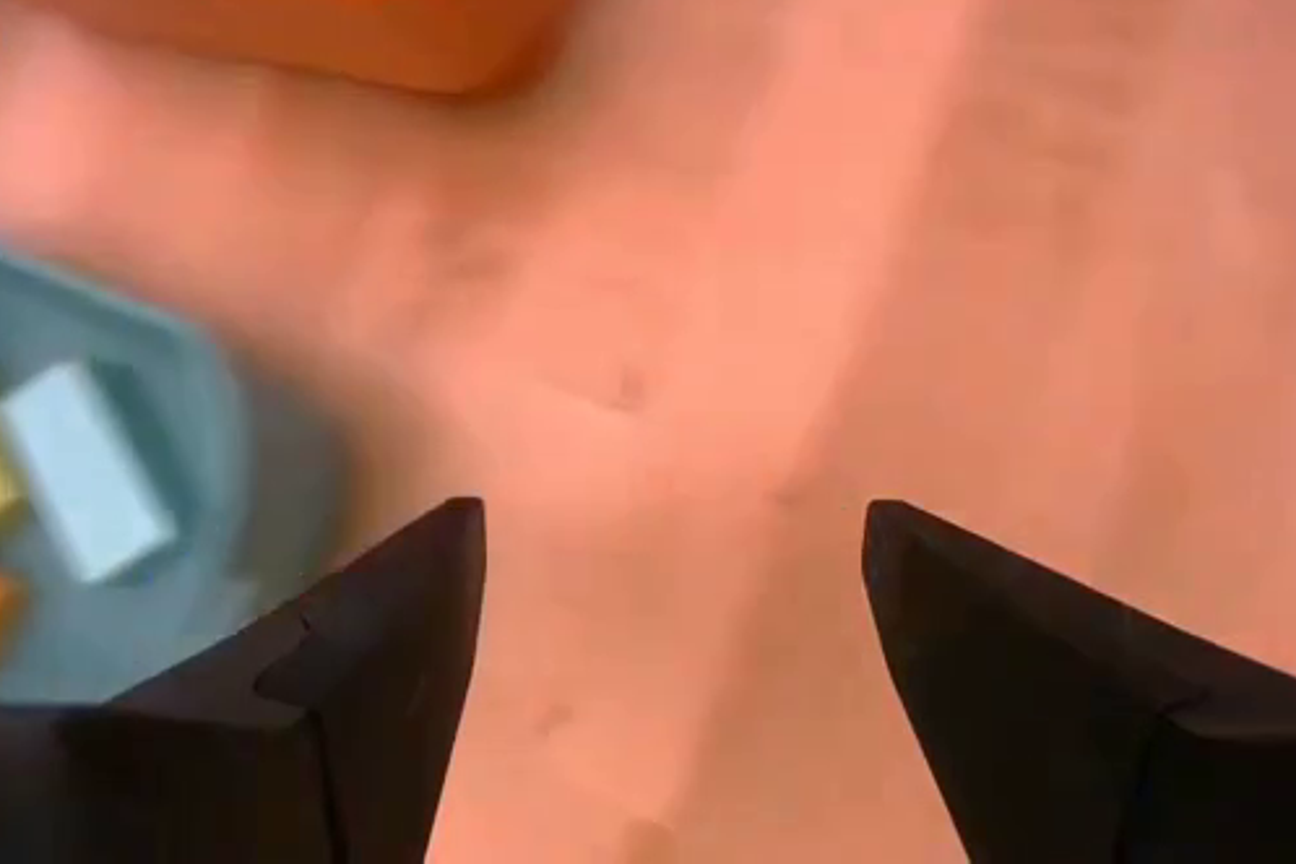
Guess how far the blue bar block is from the lens. Report lengths in centimeters. A rough figure will do.
Answer:
23 cm.
Can u tell how long the blue bar block is
Report lengths in centimeters. A rough figure will do.
Answer:
6 cm.
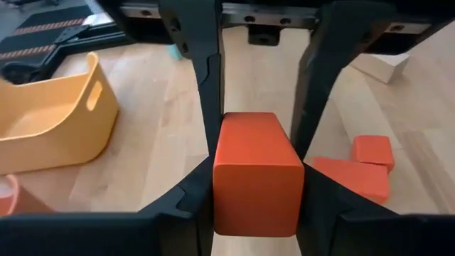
Guess how far the red-orange block @ column 258, row 166 is from the lens. Report lengths in centimeters. A rough figure will do.
Answer:
7 cm.
